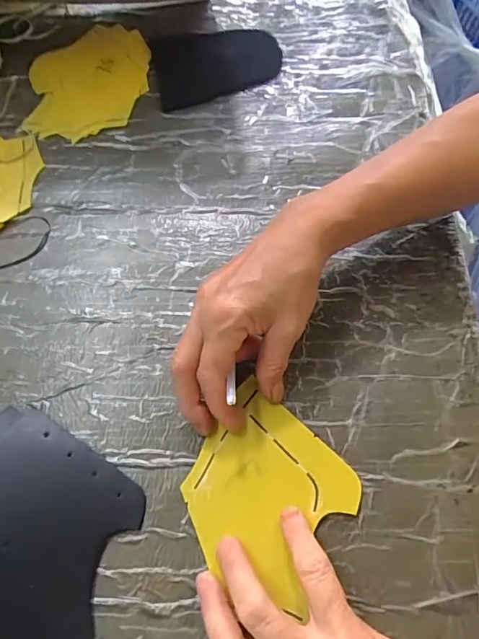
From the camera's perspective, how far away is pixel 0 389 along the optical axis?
318mm

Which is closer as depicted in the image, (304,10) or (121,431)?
(121,431)

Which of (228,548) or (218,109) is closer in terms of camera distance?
(228,548)

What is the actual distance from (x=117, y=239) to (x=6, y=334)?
0.366 feet

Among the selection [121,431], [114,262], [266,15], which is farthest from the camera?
[266,15]

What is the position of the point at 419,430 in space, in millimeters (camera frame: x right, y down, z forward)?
(119, 74, 296)

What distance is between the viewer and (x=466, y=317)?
0.326m

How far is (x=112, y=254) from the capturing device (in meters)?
0.360

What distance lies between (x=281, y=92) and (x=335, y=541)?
0.379 metres

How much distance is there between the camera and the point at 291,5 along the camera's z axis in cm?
46.5

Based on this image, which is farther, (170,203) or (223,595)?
(170,203)

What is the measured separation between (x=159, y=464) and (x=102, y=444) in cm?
4.1

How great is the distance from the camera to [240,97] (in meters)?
0.423

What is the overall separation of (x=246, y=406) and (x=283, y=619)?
0.410ft

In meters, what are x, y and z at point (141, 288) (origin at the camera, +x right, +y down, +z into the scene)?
(-0.076, -0.024, 0.348)

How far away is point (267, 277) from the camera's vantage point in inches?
10.64

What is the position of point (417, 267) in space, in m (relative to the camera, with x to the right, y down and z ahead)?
(0.137, -0.040, 0.344)

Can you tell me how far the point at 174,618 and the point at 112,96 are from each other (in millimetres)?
423

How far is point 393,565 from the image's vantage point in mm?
267

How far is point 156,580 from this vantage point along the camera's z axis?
0.883 ft

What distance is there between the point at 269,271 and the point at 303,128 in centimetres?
20.2

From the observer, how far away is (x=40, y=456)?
288 mm

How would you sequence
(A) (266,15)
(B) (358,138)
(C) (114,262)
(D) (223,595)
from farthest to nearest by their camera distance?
1. (A) (266,15)
2. (B) (358,138)
3. (C) (114,262)
4. (D) (223,595)
